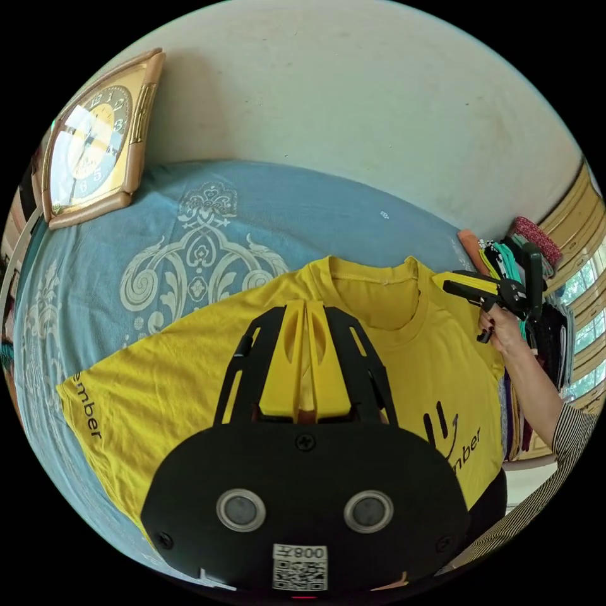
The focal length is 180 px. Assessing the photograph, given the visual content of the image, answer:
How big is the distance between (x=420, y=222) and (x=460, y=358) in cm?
43.0

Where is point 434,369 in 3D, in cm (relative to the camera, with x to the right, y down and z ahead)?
(23.7, 11.2, 26.3)

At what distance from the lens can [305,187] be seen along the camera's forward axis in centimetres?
36.6

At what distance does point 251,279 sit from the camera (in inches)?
9.61

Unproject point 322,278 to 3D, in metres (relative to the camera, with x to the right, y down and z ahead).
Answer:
(0.027, -0.045, 0.259)

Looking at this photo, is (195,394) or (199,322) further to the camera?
(199,322)

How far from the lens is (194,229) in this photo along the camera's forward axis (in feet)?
0.817

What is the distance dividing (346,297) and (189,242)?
10.48 inches

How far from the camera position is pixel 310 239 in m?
0.300

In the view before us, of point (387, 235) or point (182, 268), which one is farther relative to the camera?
point (387, 235)

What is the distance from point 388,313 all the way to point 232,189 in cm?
39.2

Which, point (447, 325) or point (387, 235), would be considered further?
point (387, 235)

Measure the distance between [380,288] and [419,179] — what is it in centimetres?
50.6

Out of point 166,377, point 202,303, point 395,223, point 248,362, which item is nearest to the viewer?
point 248,362

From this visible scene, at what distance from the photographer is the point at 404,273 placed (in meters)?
0.329

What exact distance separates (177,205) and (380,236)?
1.418 feet

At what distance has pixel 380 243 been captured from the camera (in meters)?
0.352

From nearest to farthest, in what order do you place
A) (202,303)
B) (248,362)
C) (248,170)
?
(248,362), (202,303), (248,170)

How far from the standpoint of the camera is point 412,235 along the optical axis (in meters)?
0.414

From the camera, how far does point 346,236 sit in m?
0.328

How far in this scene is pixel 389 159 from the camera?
15.31 inches

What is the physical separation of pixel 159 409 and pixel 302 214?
1.254 ft

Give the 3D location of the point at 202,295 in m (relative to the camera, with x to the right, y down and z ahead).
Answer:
(-0.138, -0.018, 0.216)
